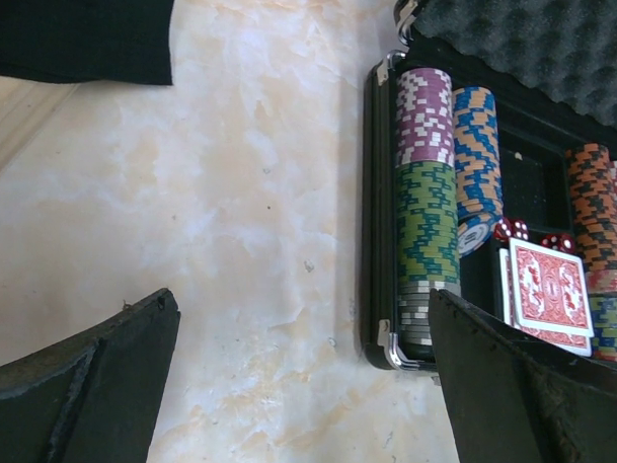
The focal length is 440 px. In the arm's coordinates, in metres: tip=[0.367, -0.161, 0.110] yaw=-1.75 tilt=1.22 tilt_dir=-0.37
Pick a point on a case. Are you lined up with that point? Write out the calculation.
Case: pixel (600, 71)
Going straight down, the gripper lands at: (220, 328)
Gap right in the image ~ 0.269 m
Gap up in the image ~ 0.203 m
Image right, in the arm's axes = (cos(yaw), sin(yaw)) = (cos(-1.75), sin(-1.75)) = (-0.178, -0.984)
Image up, in the arm's axes = (-sin(yaw), cos(yaw)) = (0.984, -0.178)
Move = gap right * image right + gap up * image up = 0.269 * (-0.178, -0.984) + 0.203 * (0.984, -0.178) = (0.152, -0.301) m
Goal = tip + move = (0.367, -0.161) + (0.152, -0.301) = (0.519, -0.462) m
Distance to move = sqrt(0.152**2 + (-0.301)**2) = 0.337 m
Lined up (within 0.02 m)? 0.337 >= 0.02, so no
